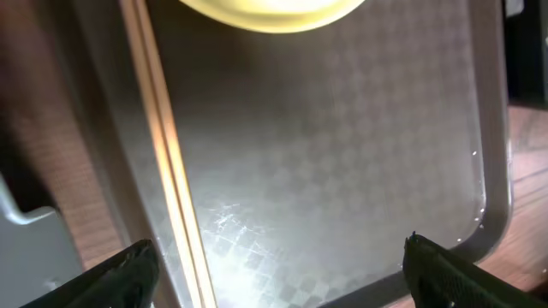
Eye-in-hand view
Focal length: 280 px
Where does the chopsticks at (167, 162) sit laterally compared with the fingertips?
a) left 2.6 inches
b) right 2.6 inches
a) left 2.6 inches
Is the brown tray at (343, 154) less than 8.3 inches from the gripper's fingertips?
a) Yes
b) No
a) Yes
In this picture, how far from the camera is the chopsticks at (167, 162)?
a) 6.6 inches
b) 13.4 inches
a) 6.6 inches
